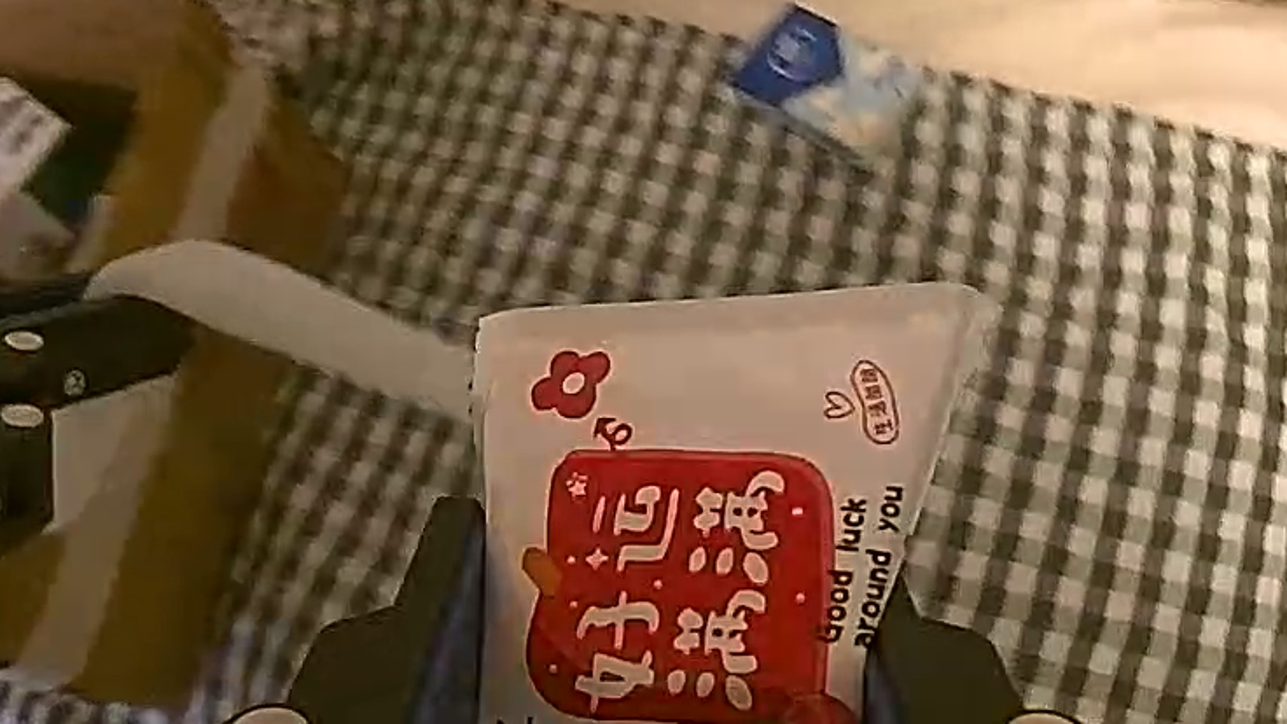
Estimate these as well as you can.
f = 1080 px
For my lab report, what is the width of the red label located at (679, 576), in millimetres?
around 31 millimetres
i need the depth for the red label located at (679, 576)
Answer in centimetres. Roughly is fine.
around 11 centimetres
